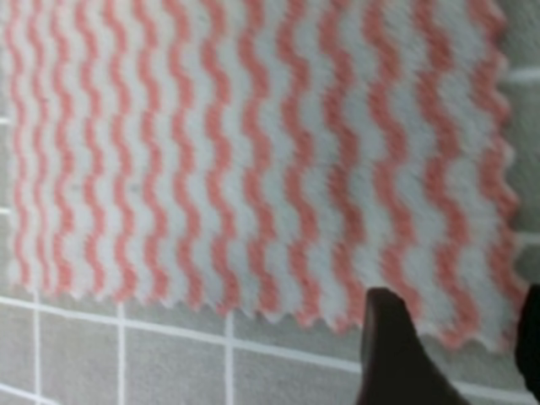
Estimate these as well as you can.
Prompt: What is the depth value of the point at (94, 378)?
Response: about 20.3 centimeters

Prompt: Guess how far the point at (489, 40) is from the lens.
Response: about 12.9 centimeters

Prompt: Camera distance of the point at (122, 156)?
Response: about 19.1 centimeters

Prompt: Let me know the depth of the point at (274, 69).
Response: about 15.8 centimeters

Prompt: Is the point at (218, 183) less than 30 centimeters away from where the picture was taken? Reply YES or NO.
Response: YES

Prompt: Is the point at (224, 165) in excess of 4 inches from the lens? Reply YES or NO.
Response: YES

